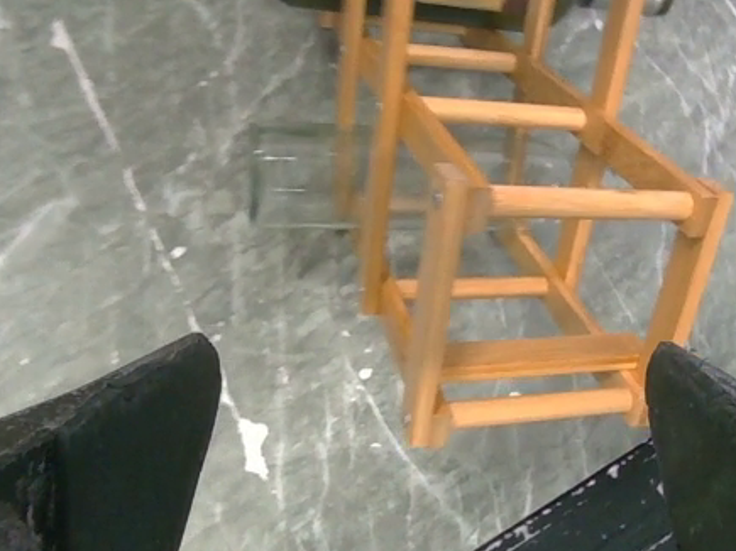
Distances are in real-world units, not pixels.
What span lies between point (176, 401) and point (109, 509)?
26 mm

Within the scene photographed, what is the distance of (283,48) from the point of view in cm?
53.5

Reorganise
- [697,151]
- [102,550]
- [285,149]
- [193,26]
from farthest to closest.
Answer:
[697,151] > [193,26] > [285,149] > [102,550]

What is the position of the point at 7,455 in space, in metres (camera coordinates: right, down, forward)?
(-0.041, 0.021, 0.091)

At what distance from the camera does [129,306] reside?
18.32 inches

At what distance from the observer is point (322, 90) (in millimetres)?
532

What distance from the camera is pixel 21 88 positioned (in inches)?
19.15

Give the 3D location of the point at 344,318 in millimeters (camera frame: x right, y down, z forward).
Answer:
(-14, 28, 491)

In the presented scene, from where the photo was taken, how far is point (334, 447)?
18.41 inches

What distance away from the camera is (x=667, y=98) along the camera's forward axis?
1.975 feet

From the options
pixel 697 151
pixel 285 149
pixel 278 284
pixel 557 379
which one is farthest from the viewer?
pixel 697 151

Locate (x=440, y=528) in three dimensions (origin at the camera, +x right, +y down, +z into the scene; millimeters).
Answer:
(48, 162, 467)

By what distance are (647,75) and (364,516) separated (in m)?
0.429

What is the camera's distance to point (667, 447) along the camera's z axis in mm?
130

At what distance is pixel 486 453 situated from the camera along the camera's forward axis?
1.596 ft

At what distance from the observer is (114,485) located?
0.110 m

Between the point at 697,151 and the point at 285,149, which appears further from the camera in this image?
the point at 697,151

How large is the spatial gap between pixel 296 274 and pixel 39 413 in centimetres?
38.6

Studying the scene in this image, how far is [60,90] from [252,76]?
12.2cm

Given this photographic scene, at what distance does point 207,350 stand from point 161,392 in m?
0.025

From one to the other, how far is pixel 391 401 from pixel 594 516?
16.3 cm

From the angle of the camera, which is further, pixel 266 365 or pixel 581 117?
pixel 266 365

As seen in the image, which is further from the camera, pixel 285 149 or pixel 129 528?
pixel 285 149
